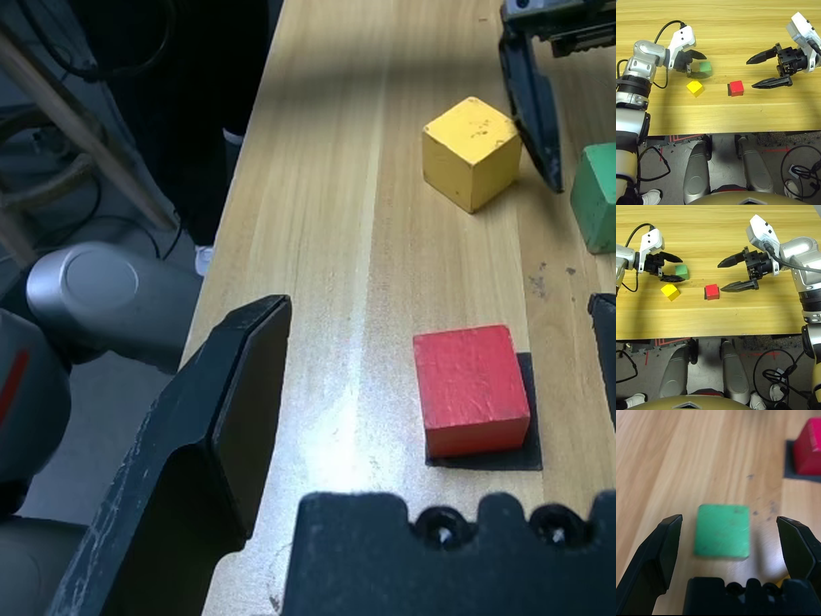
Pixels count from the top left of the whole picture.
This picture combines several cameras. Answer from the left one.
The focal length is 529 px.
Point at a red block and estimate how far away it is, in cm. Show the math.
Location: (471, 387)
Opposite edges: (465, 329), (481, 452)
Size in pixels = √((481 - 465)² + (452 - 329)²) = 124 px
Actual size ≈ 5.0 cm
Distance from the camera = focal length × actual size / size in pixels = 529 × 5.0 / 124 = 21.3 cm
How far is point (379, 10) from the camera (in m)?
0.413
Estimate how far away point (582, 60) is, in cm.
35.8
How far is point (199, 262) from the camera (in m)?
1.207
